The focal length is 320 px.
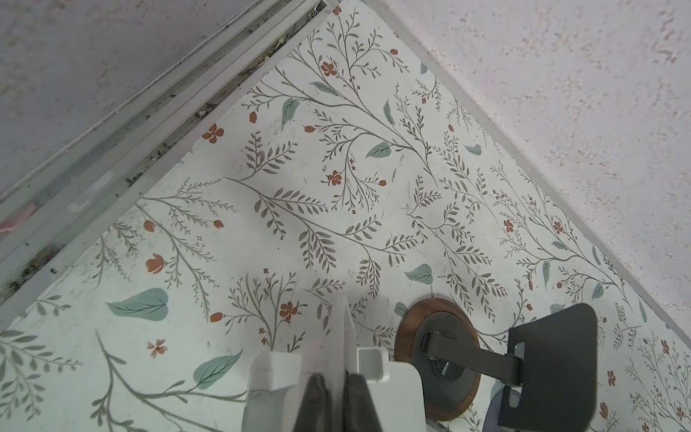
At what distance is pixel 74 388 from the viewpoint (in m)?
0.182

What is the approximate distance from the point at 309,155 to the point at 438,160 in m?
0.151

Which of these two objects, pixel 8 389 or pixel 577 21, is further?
pixel 577 21

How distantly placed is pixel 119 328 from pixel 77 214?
79mm

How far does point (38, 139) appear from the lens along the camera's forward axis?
21.8 centimetres

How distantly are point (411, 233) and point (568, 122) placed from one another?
256 millimetres

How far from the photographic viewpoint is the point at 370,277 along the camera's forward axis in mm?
283

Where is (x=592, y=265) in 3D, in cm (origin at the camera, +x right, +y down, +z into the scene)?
(32.6, 6.0, 43.6)

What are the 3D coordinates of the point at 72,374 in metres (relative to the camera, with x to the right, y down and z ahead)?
(-0.156, 0.085, 0.183)

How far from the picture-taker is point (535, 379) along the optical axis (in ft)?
0.699

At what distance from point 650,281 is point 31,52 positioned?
29.06 inches

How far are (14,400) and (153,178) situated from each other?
137 mm

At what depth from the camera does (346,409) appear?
74 millimetres

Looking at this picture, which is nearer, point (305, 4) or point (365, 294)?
point (365, 294)

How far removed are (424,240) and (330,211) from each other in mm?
102

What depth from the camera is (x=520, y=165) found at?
0.429 metres

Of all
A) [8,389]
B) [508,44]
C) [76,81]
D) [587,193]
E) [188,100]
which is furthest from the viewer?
[587,193]

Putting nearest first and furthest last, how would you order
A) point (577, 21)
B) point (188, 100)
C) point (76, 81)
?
point (76, 81), point (188, 100), point (577, 21)

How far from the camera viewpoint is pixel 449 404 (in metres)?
0.279

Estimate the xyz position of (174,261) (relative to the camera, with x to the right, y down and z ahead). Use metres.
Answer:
(-0.117, 0.029, 0.219)

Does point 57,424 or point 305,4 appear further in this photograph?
point 305,4

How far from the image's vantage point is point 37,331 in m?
0.180

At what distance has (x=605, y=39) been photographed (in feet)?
1.055
